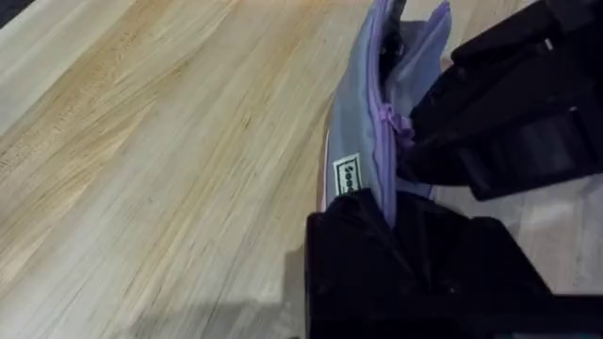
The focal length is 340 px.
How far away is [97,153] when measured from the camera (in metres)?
0.28

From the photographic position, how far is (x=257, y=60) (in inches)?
13.07

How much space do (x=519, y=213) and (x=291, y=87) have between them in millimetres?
223

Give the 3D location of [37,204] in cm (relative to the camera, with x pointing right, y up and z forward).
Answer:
(-19.9, -2.4, 26.1)

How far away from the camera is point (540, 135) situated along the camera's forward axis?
0.13 meters

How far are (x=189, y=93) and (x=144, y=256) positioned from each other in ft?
0.48

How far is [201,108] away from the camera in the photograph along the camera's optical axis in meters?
0.31

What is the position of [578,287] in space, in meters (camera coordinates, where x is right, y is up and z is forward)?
(0.210, -0.086, 0.258)

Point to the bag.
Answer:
(363, 122)

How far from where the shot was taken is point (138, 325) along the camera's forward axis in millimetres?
231

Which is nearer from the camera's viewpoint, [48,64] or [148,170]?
[148,170]

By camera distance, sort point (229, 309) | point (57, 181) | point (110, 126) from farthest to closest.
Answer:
point (110, 126) → point (57, 181) → point (229, 309)

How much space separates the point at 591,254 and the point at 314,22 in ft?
1.05

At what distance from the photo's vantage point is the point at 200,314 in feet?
0.77

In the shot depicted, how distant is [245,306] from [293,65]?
0.723 feet

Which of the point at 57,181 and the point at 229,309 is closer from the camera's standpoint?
the point at 229,309

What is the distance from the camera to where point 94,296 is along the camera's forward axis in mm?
237

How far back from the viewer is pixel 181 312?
23.6 cm
